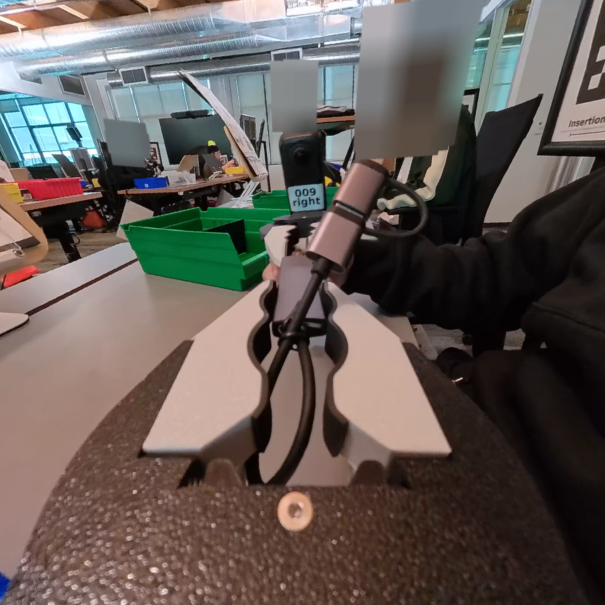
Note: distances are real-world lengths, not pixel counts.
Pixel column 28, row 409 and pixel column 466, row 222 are 1333mm apart.
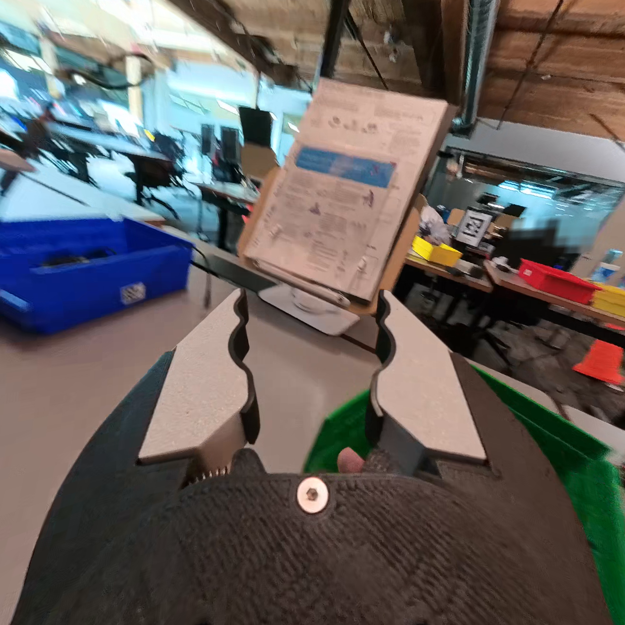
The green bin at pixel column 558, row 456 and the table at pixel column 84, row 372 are 619mm apart.
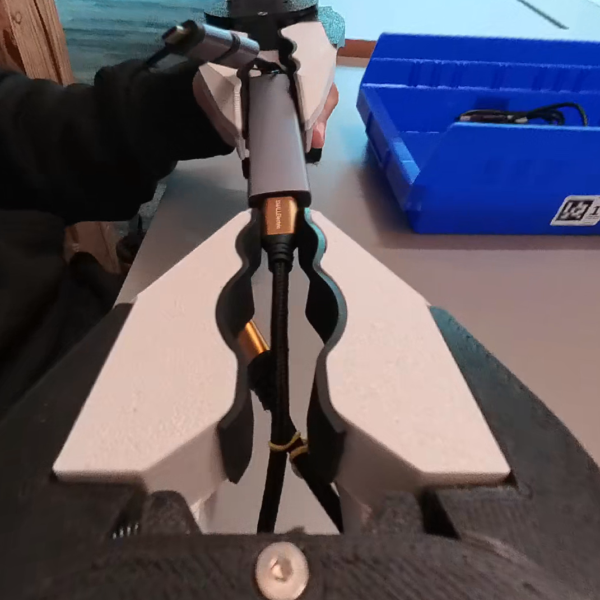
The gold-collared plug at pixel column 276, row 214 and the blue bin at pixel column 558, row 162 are 276mm apart.
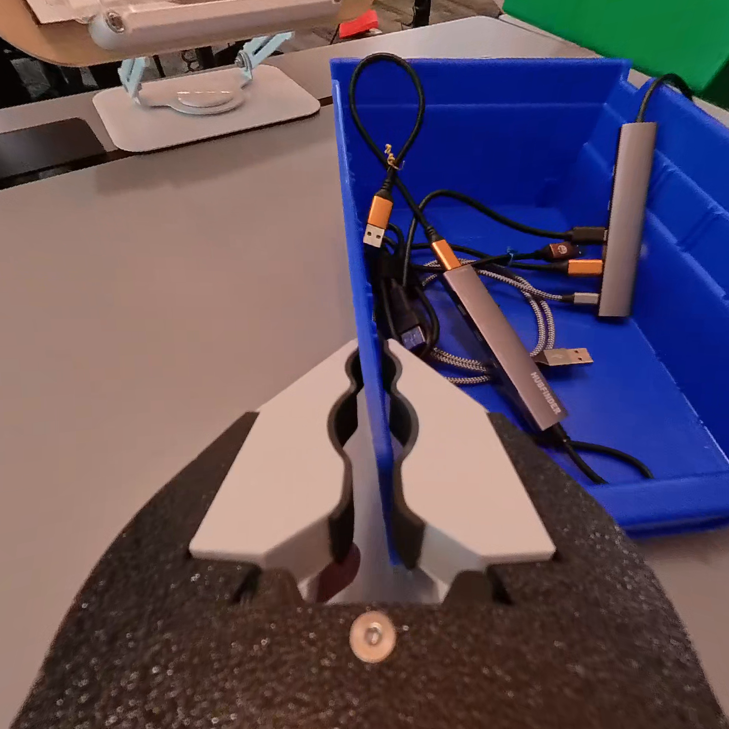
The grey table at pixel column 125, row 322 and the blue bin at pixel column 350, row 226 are 185mm apart.
